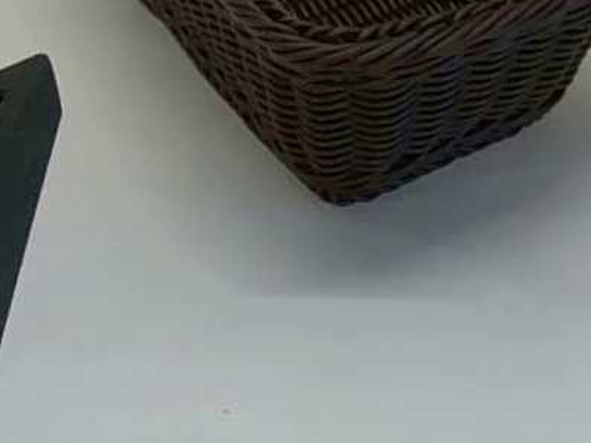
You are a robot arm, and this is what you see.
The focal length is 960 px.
What's the depth to the spot at [409, 80]?
=> 32.9 centimeters
Find the distance between the spot at [188, 371] and the camera.
=> 33.0 centimeters
How far away does the spot at [102, 276] sit from the point where this was shot?
=> 36.2 centimeters
Where along the depth axis is the spot at [177, 220], counting from the camera?
=> 38.2 centimeters
So how far is the spot at [409, 80] from the spot at [177, 220]?
=> 11.2 centimeters
Find the distance between the spot at [443, 289] and the spot at [102, 276].
=> 12.6 centimeters
